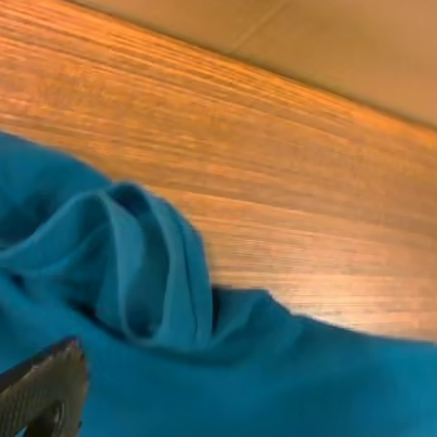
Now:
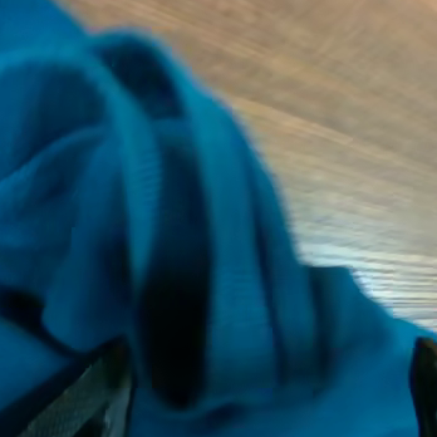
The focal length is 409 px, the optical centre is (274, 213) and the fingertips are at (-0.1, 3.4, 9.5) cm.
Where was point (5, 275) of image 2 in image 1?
[77, 294]
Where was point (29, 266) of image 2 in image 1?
[88, 294]
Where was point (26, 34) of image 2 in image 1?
[82, 188]
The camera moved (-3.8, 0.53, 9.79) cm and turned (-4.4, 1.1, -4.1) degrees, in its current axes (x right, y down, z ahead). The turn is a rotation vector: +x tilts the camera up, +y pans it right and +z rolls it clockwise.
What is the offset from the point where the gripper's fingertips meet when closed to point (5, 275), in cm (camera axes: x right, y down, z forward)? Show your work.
Same point in image 1: (77, 294)
Lens distortion: small
Corrected for the turn = (77, 294) rotated by (4.4, -1.1, 4.1) degrees = (65, 248)
Disparity in x = 65 − 5 = 60 px
Pixels from centre = 65 − 274 = -209 px
Depth = (focal length × move right − pixels from centre × move ahead) / disparity = (409 × (-3.8) − (-209) × 9.79) / 60 = (-1554.2 − (-2046.11)) / 60 = 491.91 / 60 = 8.2 cm
Right of the camera = (x − centre x) × depth / focal length = (5 − 274) × 8.2 / 409 = -5.4 cm
Down from the camera = (y − centre y) × depth / focal length = (275 − 213) × 8.2 / 409 = 1.2 cm
Offset = (right, down, depth) − fingertips = (-5.4, 1.2, 8.2) − (-0.1, 3.4, 9.5) = (-5.3, -2.2, -1.3) cm
Would closing now pinch that exact spot? no
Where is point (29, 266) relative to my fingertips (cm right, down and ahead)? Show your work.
Same point in image 1: (88, 294)
Lens distortion: small
Corrected for the turn = (88, 294) rotated by (4.4, -1.1, 4.1) degrees = (76, 249)
Disparity in x = 76 − 29 = 47 px
Pixels from centre = 76 − 274 = -198 px
Depth = (focal length × move right − pixels from centre × move ahead) / disparity = (409 × (-3.8) − (-198) × 9.79) / 47 = (-1554.2 − (-1938.42)) / 47 = 384.22 / 47 = 8.2 cm
Right of the camera = (x − centre x) × depth / focal length = (29 − 274) × 8.2 / 409 = -4.9 cm
Down from the camera = (y − centre y) × depth / focal length = (266 − 213) × 8.2 / 409 = 1.1 cm
Offset = (right, down, depth) − fingertips = (-4.9, 1.1, 8.2) − (-0.1, 3.4, 9.5) = (-4.8, -2.3, -1.3) cm
Would closing now pinch that exact spot? no
